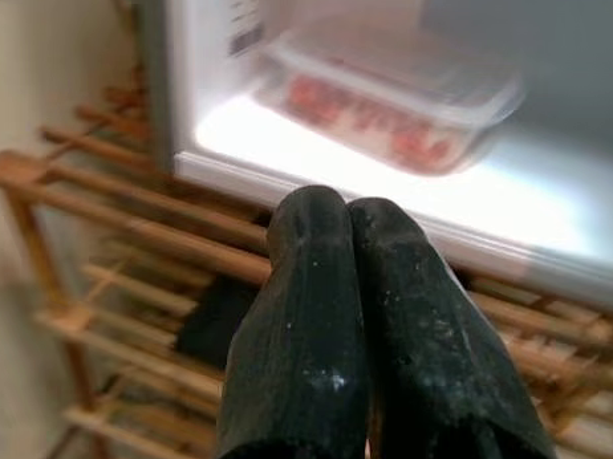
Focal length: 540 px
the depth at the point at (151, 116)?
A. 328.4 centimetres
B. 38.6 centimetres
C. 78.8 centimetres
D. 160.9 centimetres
B
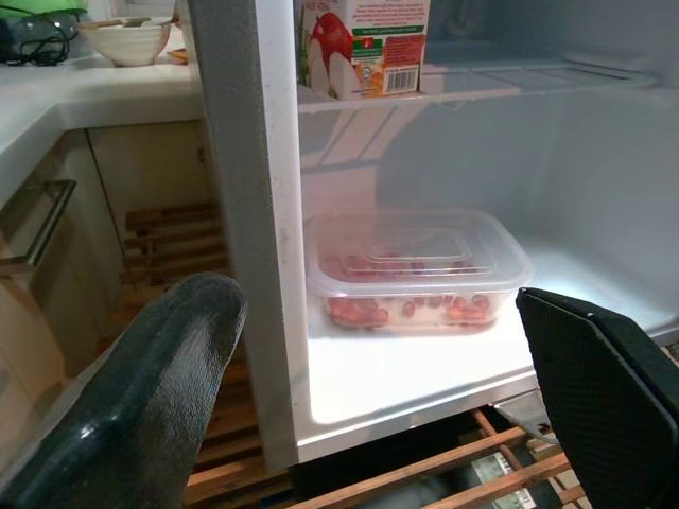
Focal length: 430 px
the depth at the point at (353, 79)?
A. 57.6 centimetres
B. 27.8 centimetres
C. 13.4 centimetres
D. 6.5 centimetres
B
